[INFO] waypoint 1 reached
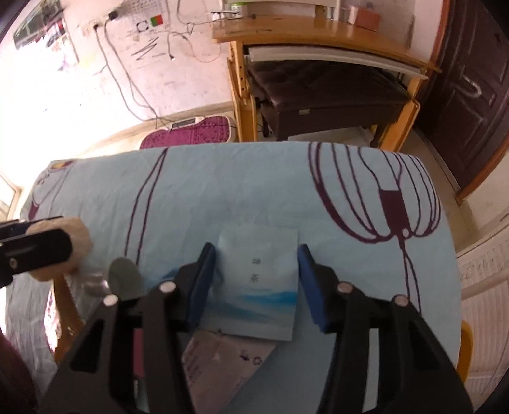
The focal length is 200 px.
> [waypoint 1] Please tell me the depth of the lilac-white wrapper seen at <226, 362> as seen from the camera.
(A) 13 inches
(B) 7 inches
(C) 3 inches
(C) 3 inches
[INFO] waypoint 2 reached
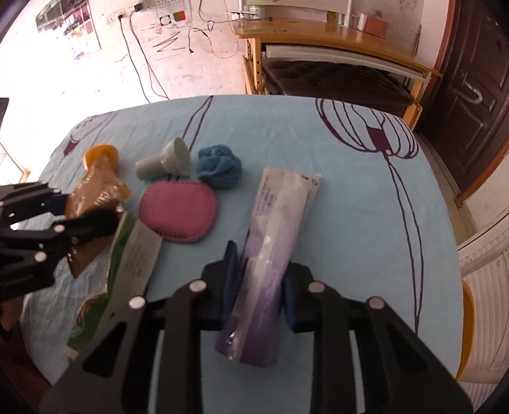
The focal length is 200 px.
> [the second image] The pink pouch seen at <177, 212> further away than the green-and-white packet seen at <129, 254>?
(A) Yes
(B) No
(A) Yes
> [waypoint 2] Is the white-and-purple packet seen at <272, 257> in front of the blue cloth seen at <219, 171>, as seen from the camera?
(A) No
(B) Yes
(B) Yes
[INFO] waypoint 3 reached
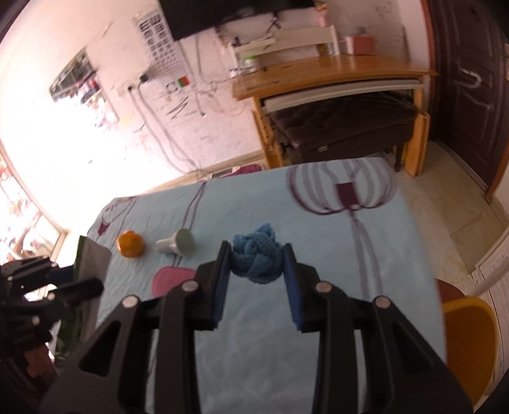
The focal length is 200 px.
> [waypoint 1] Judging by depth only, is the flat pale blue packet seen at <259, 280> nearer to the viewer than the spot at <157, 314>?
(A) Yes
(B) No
(B) No
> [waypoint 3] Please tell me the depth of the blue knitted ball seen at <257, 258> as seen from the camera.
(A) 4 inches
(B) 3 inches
(A) 4 inches
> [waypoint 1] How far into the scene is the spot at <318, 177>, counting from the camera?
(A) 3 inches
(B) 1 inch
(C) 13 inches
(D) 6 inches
(D) 6 inches
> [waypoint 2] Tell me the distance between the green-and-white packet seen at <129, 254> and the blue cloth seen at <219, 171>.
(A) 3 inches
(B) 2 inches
(A) 3 inches
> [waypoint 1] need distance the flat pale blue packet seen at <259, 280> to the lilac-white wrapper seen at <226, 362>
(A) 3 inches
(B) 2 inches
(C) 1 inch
(B) 2 inches
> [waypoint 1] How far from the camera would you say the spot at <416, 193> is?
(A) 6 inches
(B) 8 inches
(A) 6 inches
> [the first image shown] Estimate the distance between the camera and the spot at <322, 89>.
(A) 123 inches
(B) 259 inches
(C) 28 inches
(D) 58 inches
(C) 28 inches
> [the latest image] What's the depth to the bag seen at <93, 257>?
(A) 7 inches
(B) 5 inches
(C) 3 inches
(B) 5 inches
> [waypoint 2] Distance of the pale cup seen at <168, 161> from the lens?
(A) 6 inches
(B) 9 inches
(A) 6 inches
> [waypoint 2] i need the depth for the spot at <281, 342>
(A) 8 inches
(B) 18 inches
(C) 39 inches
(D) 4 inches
(D) 4 inches
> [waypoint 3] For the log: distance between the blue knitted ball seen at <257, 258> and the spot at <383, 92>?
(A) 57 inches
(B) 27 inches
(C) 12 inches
(A) 57 inches
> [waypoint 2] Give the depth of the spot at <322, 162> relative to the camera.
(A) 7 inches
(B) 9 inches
(A) 7 inches
